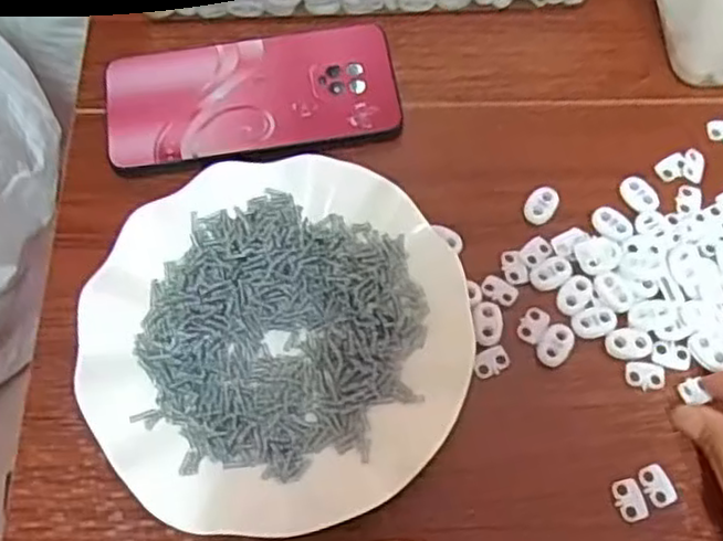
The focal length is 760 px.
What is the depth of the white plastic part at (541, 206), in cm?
41.2
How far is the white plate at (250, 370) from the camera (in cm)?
37.2
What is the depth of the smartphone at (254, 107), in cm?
43.7
